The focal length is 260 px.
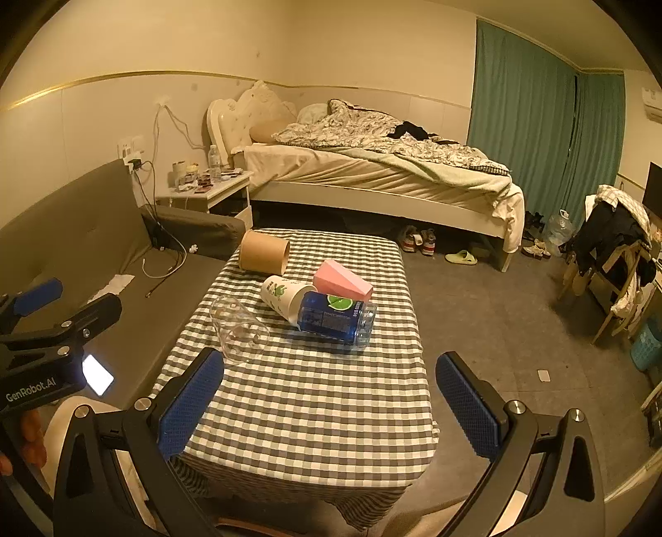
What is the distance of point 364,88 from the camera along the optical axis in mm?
2228

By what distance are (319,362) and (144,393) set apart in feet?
1.698

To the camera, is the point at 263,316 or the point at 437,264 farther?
the point at 437,264

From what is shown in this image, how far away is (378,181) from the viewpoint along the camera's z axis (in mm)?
1417

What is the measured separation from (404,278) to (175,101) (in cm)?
151.6

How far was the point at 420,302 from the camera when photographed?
1248 millimetres

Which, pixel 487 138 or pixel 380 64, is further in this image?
pixel 487 138

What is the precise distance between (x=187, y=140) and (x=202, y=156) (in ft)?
0.683

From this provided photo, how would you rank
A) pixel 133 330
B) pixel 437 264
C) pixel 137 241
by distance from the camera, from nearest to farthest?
pixel 133 330, pixel 137 241, pixel 437 264

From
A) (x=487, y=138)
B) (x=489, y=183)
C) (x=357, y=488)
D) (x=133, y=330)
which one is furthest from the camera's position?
(x=487, y=138)

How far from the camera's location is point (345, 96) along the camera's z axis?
232.4cm

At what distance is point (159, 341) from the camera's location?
23.28 inches

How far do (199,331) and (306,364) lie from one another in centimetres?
19.1

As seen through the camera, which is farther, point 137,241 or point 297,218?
point 297,218

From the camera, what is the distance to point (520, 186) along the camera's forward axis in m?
2.393

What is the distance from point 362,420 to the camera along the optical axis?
28.9cm

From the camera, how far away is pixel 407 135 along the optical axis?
1.657m

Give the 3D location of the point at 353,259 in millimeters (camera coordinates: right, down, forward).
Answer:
(53, -42, 586)

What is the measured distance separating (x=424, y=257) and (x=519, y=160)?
2218mm

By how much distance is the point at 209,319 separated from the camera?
40.9 centimetres

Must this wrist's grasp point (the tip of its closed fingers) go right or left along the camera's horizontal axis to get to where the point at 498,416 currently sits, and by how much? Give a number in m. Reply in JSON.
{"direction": "right", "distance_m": 0.054}

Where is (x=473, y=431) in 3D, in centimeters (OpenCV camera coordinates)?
(5.3, 5.7, 7.1)

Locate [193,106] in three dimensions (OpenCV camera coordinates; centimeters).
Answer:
(-84.7, -106.0, 114.2)

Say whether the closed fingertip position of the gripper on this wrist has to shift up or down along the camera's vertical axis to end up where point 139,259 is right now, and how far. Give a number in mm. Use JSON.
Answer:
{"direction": "up", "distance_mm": 118}

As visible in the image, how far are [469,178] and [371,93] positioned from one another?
1.795 meters

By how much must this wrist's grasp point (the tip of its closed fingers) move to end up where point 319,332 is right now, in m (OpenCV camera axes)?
(-0.018, 0.044, 0.238)

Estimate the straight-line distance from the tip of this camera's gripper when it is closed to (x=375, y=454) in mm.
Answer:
219
